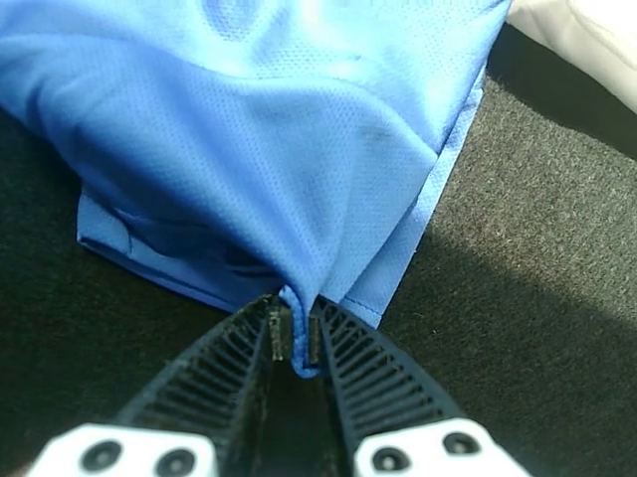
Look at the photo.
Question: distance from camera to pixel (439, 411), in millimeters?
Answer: Pixel (439, 411) sits about 87mm away.

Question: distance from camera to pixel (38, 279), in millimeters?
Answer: Pixel (38, 279) sits about 150mm away.

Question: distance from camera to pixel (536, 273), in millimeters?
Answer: Pixel (536, 273) sits about 193mm away.

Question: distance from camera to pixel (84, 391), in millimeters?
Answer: Pixel (84, 391) sits about 154mm away.

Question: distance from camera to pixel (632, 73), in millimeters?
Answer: Pixel (632, 73) sits about 162mm away.

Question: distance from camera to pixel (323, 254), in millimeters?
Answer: Pixel (323, 254) sits about 130mm away.

